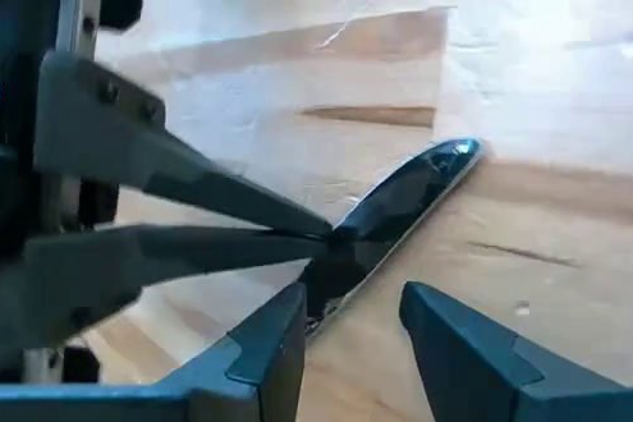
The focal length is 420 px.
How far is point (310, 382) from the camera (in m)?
0.13
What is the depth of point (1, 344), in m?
0.10
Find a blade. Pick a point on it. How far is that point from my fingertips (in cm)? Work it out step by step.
Where the fingertips would meet: at (366, 301), depth ~ 10.9 cm
Blade: at (389, 212), depth ~ 10.4 cm
Ahead = object depth - fingertip depth = 10.4 - 10.9 = -0.5 cm
Right of the fingertips ~ 0.5 cm
Down from the fingertips ~ -2.3 cm
Distance = sqrt(ahead**2 + right**2 + down**2) = sqrt((-0.5)**2 + 0.5**2 + (-2.3)**2) = 2.4 cm
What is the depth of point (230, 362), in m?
0.06
